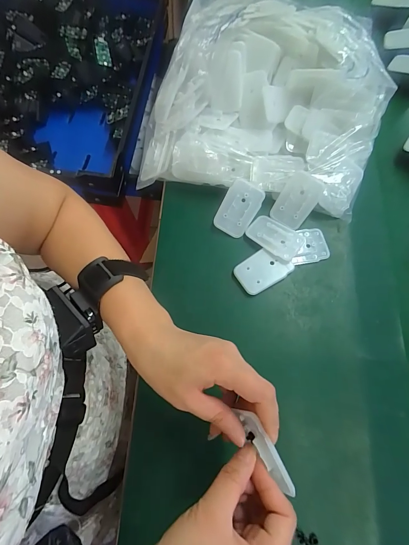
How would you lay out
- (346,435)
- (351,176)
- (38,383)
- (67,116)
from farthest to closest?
1. (67,116)
2. (351,176)
3. (346,435)
4. (38,383)

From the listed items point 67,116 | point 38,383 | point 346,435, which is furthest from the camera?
point 67,116

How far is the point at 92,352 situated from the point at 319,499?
27.8cm

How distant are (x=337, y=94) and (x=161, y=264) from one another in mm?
302

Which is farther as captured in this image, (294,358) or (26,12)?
(26,12)

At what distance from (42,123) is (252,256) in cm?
57.3

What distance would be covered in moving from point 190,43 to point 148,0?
0.509m

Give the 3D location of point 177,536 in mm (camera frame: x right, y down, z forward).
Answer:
(-18, 174, 194)

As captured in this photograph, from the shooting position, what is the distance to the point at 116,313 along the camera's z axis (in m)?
0.255

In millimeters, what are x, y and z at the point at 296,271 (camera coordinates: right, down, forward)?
(113, -1, 363)

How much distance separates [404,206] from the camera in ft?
1.310

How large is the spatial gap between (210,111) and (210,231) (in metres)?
0.170

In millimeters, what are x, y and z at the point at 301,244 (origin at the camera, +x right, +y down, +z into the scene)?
(121, -35, 369)

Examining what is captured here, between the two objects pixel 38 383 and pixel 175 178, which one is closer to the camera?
pixel 38 383

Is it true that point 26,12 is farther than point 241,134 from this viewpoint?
Yes

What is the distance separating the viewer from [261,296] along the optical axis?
14.08 inches

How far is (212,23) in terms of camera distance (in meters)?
0.386

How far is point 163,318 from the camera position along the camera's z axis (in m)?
0.265

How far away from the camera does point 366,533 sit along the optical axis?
278mm

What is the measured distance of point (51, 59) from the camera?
2.153ft

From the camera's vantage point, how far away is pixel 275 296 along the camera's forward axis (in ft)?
1.165

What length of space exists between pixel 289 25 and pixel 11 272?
43.1 cm

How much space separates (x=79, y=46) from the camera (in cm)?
68.9
